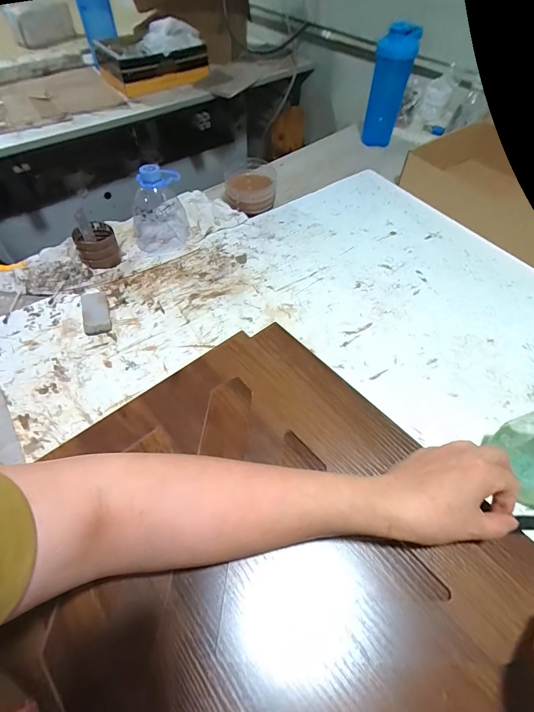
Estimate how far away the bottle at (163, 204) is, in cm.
60.7
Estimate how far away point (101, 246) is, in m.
0.573
